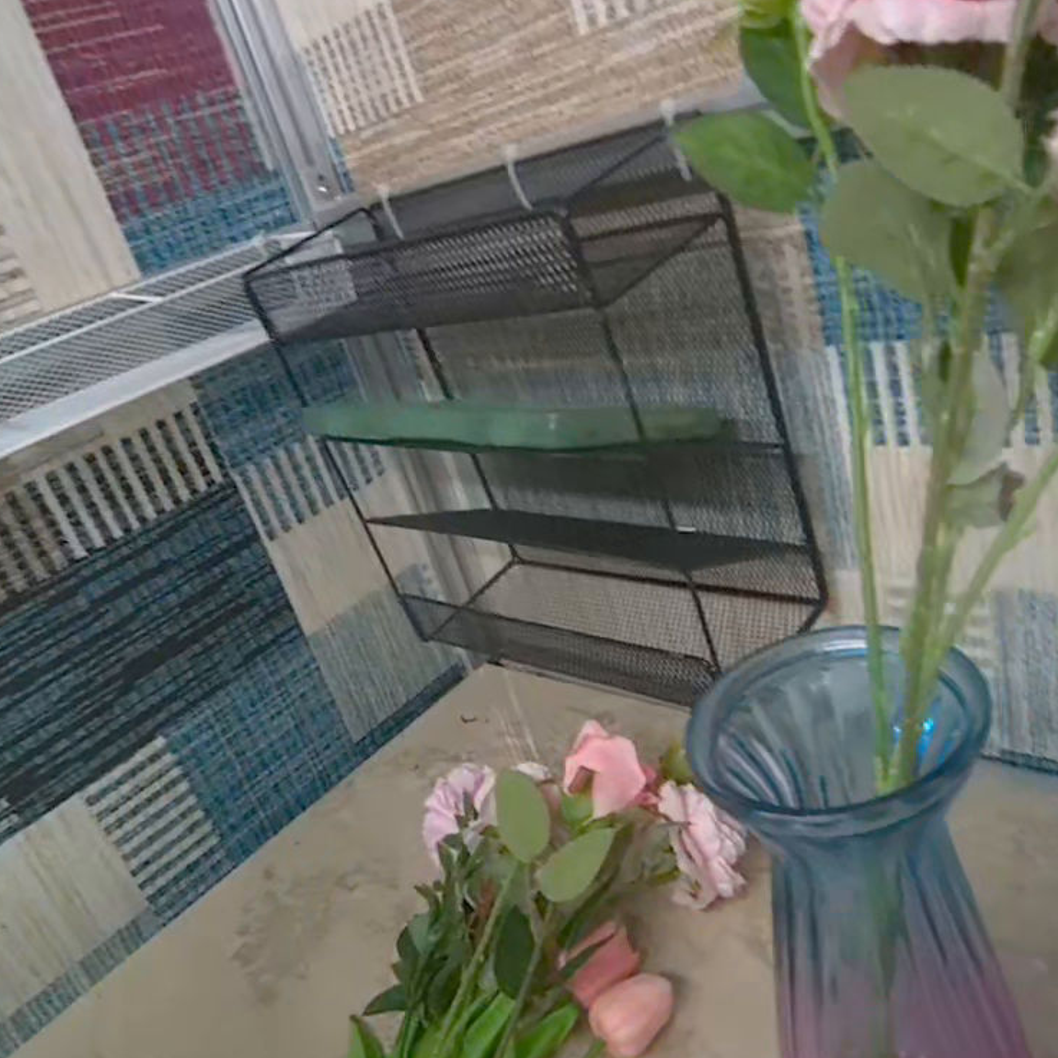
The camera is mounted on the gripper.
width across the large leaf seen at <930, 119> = 1.6 in
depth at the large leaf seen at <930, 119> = 9.7 in
